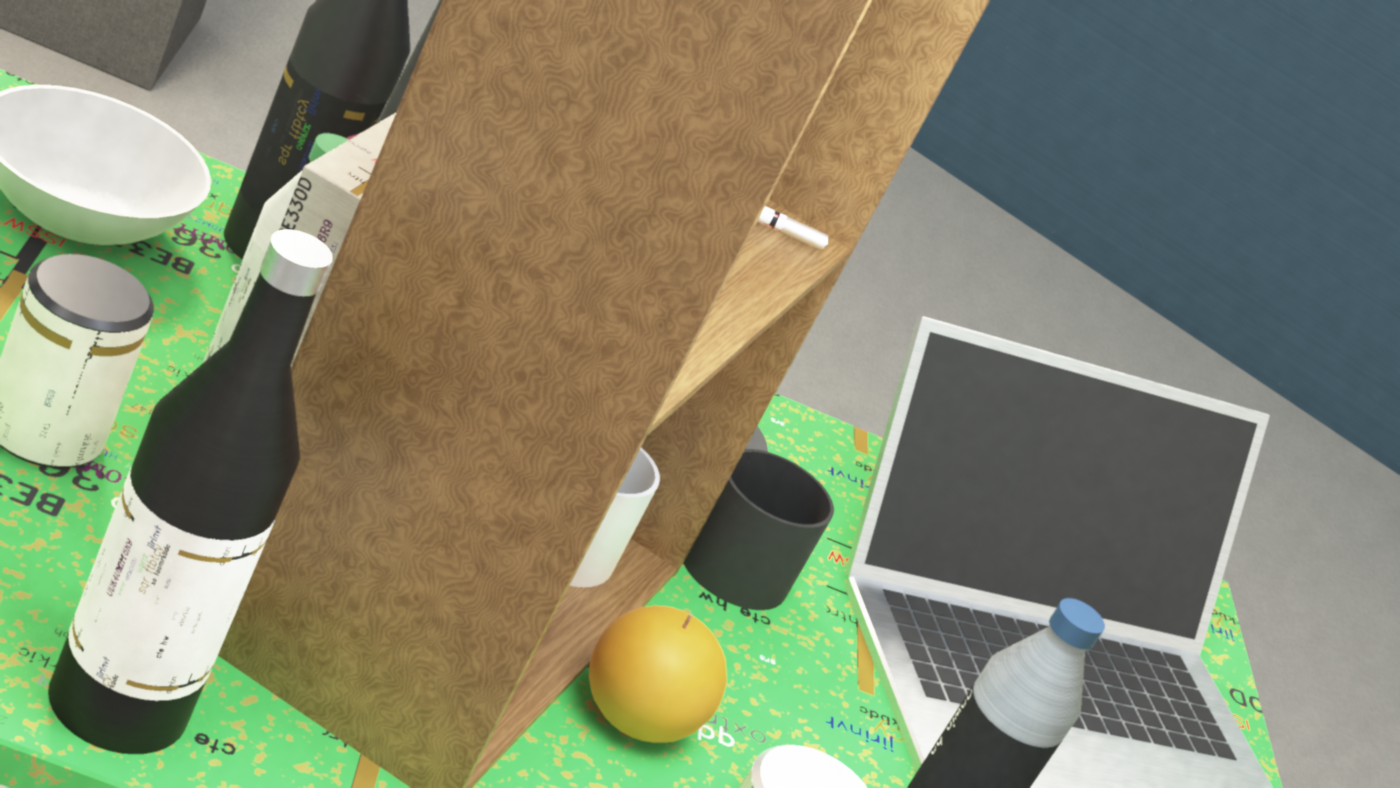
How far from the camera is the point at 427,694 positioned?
122.7 centimetres

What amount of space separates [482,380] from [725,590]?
1.411 ft

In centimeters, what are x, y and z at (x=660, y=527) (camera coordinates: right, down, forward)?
(-2.7, 9.0, 152.4)

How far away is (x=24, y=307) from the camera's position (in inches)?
51.27

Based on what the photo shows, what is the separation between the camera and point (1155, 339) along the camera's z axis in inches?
181.58

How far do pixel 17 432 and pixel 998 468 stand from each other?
0.694 meters

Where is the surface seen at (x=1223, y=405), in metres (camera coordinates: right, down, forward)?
(0.396, 0.009, 1.706)

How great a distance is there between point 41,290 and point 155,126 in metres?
0.359

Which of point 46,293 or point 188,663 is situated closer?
point 188,663

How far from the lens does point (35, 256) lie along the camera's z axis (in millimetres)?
1519

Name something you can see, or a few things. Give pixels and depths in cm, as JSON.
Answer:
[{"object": "can", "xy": [70, 359], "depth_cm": 130.0}, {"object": "laptop", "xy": [1047, 521], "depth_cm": 166.3}]

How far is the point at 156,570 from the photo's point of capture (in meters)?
1.120

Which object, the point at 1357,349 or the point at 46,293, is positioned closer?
the point at 46,293

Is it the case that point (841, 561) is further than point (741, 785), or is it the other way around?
point (841, 561)

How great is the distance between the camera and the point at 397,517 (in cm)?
119.5

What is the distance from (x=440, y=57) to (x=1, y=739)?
0.416 meters

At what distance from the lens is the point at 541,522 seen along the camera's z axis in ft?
3.810

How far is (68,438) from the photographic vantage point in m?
1.332
